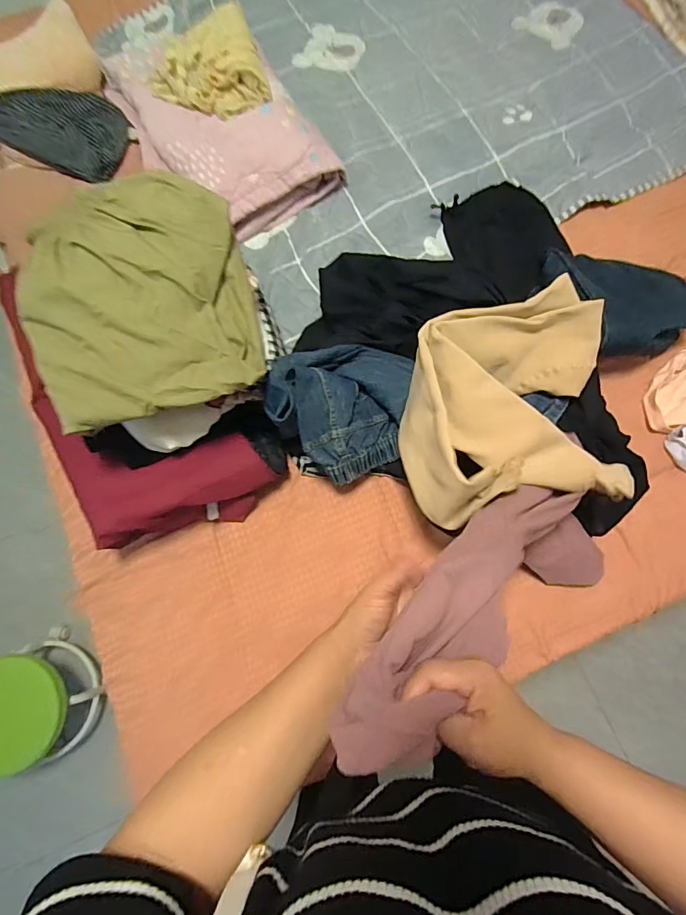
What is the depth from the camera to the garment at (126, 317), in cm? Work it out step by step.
Edge pixels: (102, 183), (176, 408)
Real size parallel to the image plane ≈ 30.8 cm
Size in pixels = sqrt((176 - 102)^2 + (408 - 183)^2) = 237 px
Focal length ≈ 440 px
Depth = focal length * real size / size in pixels = 440 * 30.8 / 237 = 57.2 cm
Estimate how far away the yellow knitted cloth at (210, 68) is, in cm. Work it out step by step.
Edge pixels: (151, 92), (258, 48)
Real size parallel to the image plane ≈ 21.9 cm
Size in pixels = sqrt((258 - 151)^2 + (92 - 48)^2) = 116 px
Depth = focal length * real size / size in pixels = 440 * 21.9 / 116 = 83.1 cm
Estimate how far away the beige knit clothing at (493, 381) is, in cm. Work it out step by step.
Edge pixels: (566, 273), (608, 495)
Real size parallel to the image plane ≈ 32.2 cm
Size in pixels = sqrt((608 - 566)^2 + (495 - 273)^2) = 226 px
Depth = focal length * real size / size in pixels = 440 * 32.2 / 226 = 62.7 cm
